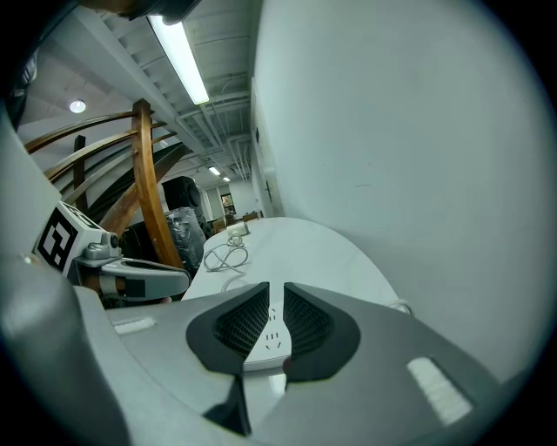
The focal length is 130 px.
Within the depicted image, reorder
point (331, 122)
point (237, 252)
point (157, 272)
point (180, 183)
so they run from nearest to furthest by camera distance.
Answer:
point (157, 272) < point (331, 122) < point (237, 252) < point (180, 183)

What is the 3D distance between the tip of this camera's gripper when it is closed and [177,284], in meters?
0.108

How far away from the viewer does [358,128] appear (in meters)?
0.243

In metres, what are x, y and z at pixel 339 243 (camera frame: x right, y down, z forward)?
(0.190, 0.070, 0.374)

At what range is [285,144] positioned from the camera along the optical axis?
71.5 cm

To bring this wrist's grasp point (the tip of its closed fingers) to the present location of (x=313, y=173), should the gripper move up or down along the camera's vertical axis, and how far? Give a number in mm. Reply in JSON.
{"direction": "up", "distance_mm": 245}

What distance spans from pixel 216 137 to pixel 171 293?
2.715 meters

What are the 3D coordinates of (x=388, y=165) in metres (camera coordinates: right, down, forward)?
(0.223, -0.110, 0.206)

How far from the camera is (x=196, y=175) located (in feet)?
11.195

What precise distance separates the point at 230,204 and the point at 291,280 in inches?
153.40

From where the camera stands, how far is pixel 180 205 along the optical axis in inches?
84.18

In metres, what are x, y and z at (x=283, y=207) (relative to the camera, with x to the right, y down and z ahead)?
(0.061, -0.115, 1.210)

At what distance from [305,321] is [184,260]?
185.7cm

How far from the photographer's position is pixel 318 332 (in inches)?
2.50

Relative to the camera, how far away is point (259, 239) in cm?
59.6

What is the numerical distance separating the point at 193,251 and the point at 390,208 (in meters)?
1.917

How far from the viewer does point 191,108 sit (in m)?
1.335

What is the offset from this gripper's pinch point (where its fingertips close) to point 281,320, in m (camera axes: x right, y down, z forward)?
(0.014, 0.083, 0.049)

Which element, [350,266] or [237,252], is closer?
[350,266]

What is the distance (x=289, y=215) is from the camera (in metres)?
1.084

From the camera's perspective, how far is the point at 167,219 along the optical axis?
129.3 centimetres

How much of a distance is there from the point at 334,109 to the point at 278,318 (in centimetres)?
48.3

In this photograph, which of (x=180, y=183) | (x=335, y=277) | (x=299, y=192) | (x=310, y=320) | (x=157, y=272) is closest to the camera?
(x=310, y=320)

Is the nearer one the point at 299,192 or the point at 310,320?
the point at 310,320

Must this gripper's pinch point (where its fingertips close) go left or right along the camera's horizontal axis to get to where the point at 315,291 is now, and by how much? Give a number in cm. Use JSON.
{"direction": "right", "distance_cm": 3.5}

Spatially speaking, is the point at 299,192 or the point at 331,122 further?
the point at 299,192

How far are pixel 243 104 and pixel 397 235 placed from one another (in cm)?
213.1
